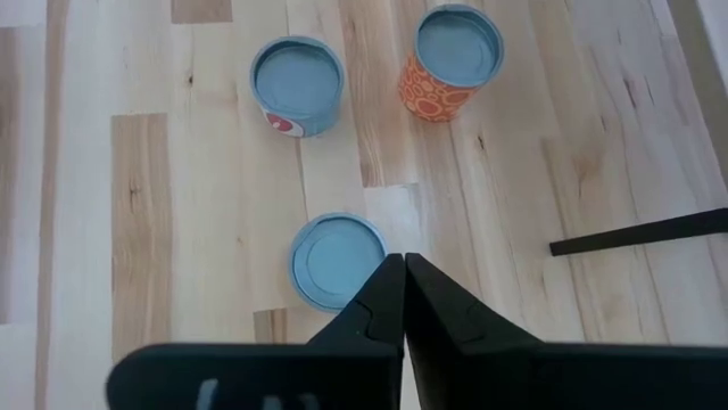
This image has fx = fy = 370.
If the gripper's fingertips can go 30 cm, is the blue-topped can at (297, 70) too far away to reach in a straight line? (Y/N)
N

Toward the blue-topped can at (297, 70): must the salmon can at (453, 63) shift left or right in the frame?
left

Will the fingertips stop short of the salmon can at (453, 63) if the gripper is pushed forward 12 cm? (Y/N)
Y

